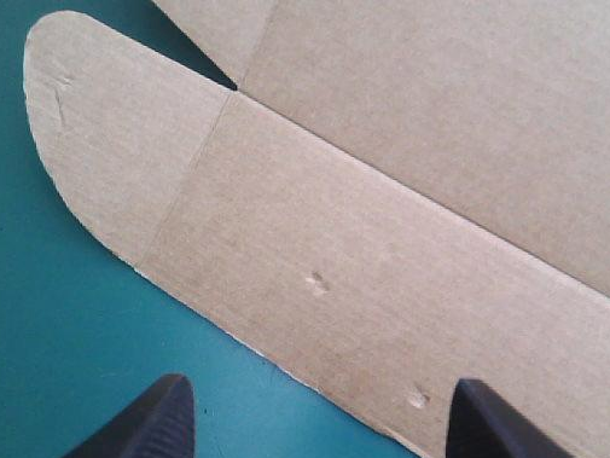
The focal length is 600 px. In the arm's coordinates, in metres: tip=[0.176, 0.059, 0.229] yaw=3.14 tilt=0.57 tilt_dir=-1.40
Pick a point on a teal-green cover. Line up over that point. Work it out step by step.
Teal-green cover: at (27, 340)
Going straight down, the gripper lands at: (350, 398)
Error right in the picture ≈ -0.157 m
Error up in the picture ≈ 0.025 m
Picture right, in the arm's axes = (cos(yaw), sin(yaw)) = (cos(3.14), sin(3.14)) = (-1.000, 0.002)
Picture up, in the arm's axes = (-sin(yaw), cos(yaw)) = (-0.002, -1.000)
Move = error right · picture right + error up · picture up = -0.157 · (-1.000, 0.002) + 0.025 · (-0.002, -1.000) = (0.157, -0.025) m
Target = tip + move = (0.176, 0.059) + (0.157, -0.025) = (0.333, 0.034) m
Length of the move = √(0.157² + (-0.025)²) = 0.159 m
Lined up before the move (within 0.02 m)? 0.159 ≥ 0.02, so no
